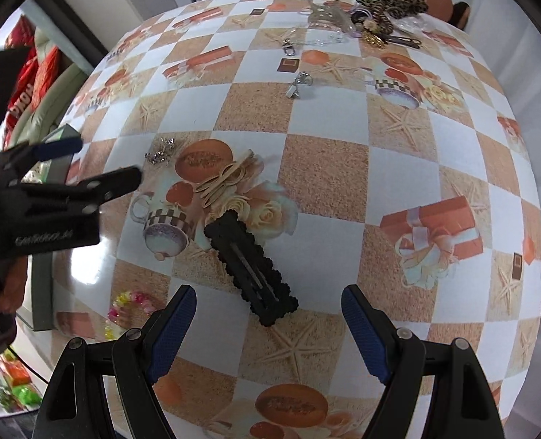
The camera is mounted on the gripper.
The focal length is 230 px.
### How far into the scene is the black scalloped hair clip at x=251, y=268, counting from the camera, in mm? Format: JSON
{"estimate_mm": 142}

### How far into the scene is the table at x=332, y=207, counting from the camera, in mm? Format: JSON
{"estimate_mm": 153}

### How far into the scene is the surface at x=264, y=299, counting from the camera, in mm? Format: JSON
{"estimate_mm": 134}

